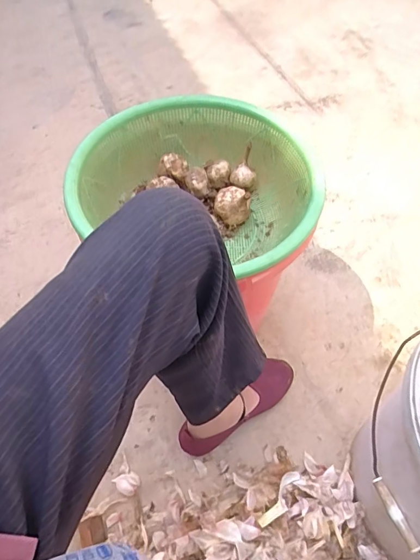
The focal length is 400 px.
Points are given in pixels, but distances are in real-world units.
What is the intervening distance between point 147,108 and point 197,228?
1.433ft

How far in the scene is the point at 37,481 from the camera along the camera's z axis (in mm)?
290

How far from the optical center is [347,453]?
0.681 meters

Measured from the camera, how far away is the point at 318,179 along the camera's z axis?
0.565 meters

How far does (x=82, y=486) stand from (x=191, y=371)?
177 mm

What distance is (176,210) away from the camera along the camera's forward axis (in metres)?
0.320

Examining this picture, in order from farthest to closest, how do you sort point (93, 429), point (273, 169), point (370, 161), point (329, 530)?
point (370, 161), point (273, 169), point (329, 530), point (93, 429)

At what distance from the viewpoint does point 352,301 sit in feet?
2.849

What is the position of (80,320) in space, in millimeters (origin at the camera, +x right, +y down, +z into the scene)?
(-94, 29, 291)

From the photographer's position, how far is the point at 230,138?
700 millimetres

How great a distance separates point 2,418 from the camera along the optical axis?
28.0cm

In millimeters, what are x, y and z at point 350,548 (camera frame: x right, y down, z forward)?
(201, 385, 574)

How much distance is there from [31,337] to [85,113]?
115.8 centimetres

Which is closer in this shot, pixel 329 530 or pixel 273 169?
pixel 329 530

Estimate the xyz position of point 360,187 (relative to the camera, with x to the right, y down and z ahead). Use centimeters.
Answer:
(40.4, -24.9, 107.5)

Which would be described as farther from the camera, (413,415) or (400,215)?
(400,215)

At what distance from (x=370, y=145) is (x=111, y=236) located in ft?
3.533

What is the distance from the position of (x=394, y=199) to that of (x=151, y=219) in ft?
3.028

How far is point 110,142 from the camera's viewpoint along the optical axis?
640mm

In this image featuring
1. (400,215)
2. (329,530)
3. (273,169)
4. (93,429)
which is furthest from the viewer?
(400,215)

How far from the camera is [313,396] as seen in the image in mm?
745

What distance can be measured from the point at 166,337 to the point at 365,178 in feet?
3.118

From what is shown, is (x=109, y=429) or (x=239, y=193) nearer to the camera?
(x=109, y=429)
